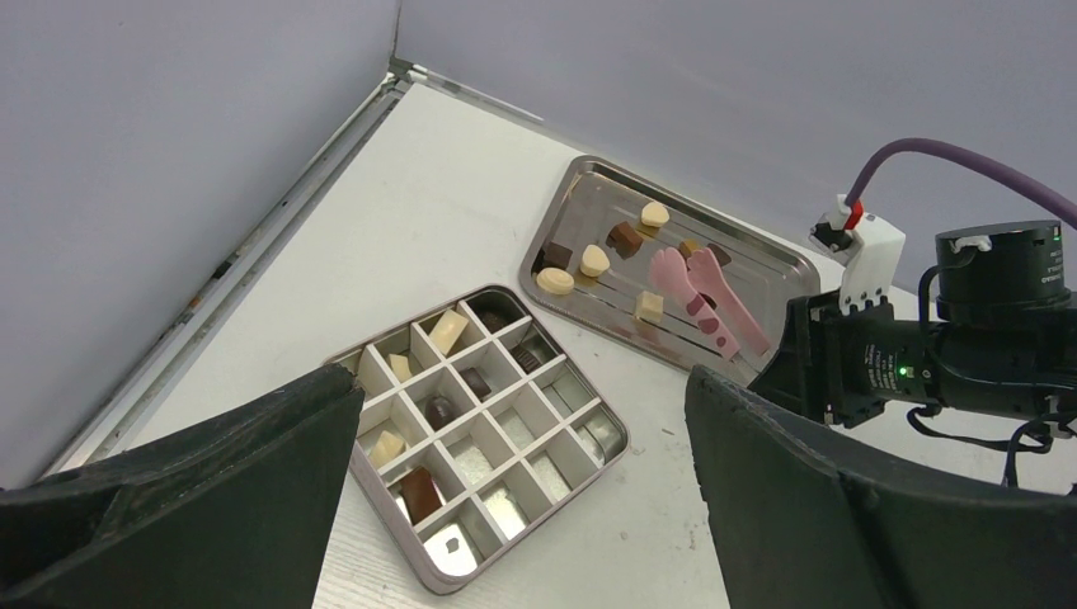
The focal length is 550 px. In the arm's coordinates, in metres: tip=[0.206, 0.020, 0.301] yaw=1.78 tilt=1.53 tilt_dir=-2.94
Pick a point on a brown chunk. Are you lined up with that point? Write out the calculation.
Brown chunk: pixel (417, 482)
Going straight down, the gripper lands at: (403, 581)
Gap right in the image ≈ -0.002 m
Gap up in the image ≈ 0.058 m
Image right, in the arm's axes = (cos(yaw), sin(yaw)) = (cos(1.78), sin(1.78)) = (-0.208, 0.978)
Image up, in the arm's axes = (-sin(yaw), cos(yaw)) = (-0.978, -0.208)
Move = gap right * image right + gap up * image up = -0.002 * (-0.208, 0.978) + 0.058 * (-0.978, -0.208) = (-0.056, -0.014) m
Goal = tip + move = (0.206, 0.020) + (-0.056, -0.014) = (0.150, 0.006) m
Length of the move = sqrt((-0.056)^2 + (-0.014)^2) = 0.058 m
Lined up (within 0.02 m)? 0.058 >= 0.02, so no
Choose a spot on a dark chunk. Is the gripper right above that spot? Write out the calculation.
Dark chunk: pixel (469, 374)
Going straight down, the gripper lands at: (403, 581)
Gap right in the image ≈ 0.027 m
Gap up in the image ≈ 0.151 m
Image right, in the arm's axes = (cos(yaw), sin(yaw)) = (cos(1.78), sin(1.78)) = (-0.208, 0.978)
Image up, in the arm's axes = (-sin(yaw), cos(yaw)) = (-0.978, -0.208)
Move = gap right * image right + gap up * image up = 0.027 * (-0.208, 0.978) + 0.151 * (-0.978, -0.208) = (-0.153, -0.005) m
Goal = tip + move = (0.206, 0.020) + (-0.153, -0.005) = (0.053, 0.015) m
Length of the move = sqrt((-0.153)^2 + (-0.005)^2) = 0.153 m
Lined up (within 0.02 m)? 0.153 >= 0.02, so no
